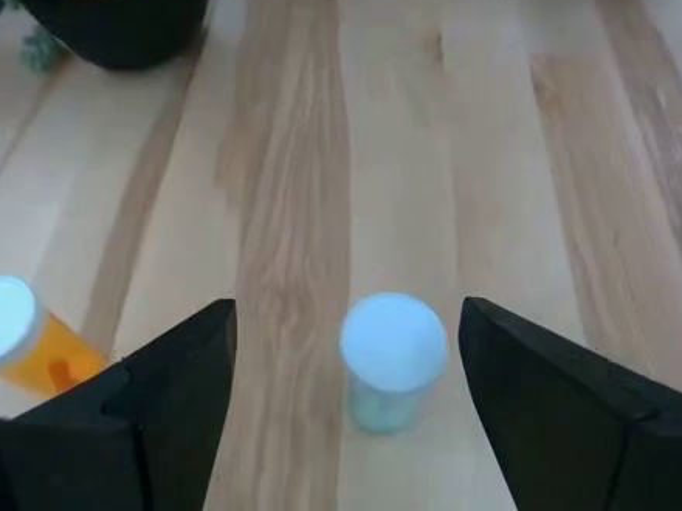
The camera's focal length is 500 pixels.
Query: To make the green potted plant as far from the camera as the white cap near (392, 346), which way would the green potted plant need to move, toward the camera or away from the camera?
Result: Toward the camera
Query: If x increases rightward in the image, is the image x of the white cap near (392, 346) minus the image x of the green potted plant positive or negative?
Result: Positive
Query: Does nudging the green potted plant toward the right edge of the picture mean closing in on the white cap near (392, 346) sideways?
Result: Yes
Query: Flicking between left and right images of a stereo camera here, which would appear to jump more: the white cap near (392, 346) or the green potted plant?
Result: The white cap
